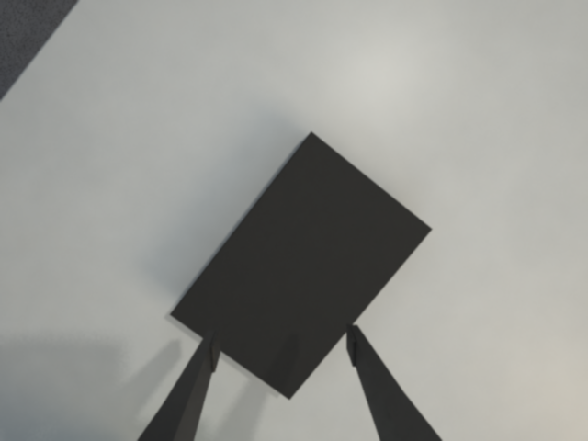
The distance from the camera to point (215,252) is 267 millimetres.
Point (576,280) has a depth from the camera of 275 millimetres.
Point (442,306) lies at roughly 276 millimetres from the camera.
